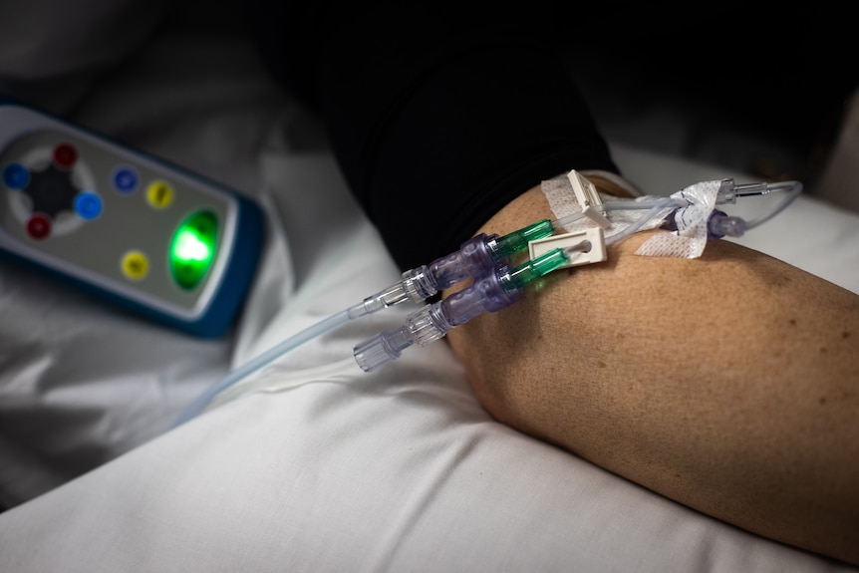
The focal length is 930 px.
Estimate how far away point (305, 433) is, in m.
0.351
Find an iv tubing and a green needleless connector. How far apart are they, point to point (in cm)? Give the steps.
Iv tubing: pixel (263, 361), depth: about 39.5 cm
Green needleless connector: pixel (521, 238), depth: about 32.1 cm
Gap across the image: about 11.3 cm
Depth gap = 39.5 - 32.1 = 7.4 cm
Total distance = sqrt(gap across the image^2 + depth gap^2) = sqrt(11.3^2 + 7.4^2) = 13.5 cm
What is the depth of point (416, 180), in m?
0.365
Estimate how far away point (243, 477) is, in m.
0.345
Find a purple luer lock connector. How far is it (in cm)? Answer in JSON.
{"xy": [450, 268], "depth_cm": 33.2}
